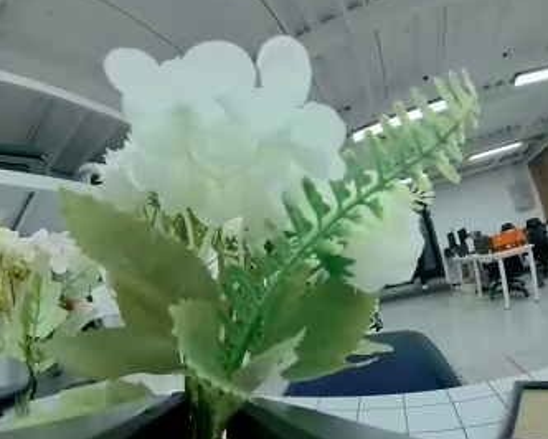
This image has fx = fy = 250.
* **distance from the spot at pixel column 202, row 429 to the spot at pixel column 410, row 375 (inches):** 21
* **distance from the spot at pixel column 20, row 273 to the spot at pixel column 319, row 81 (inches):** 120
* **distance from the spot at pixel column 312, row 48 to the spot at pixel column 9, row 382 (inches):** 100
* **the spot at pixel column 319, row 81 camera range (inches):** 105
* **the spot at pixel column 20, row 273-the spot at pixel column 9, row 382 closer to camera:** spot at pixel column 9, row 382
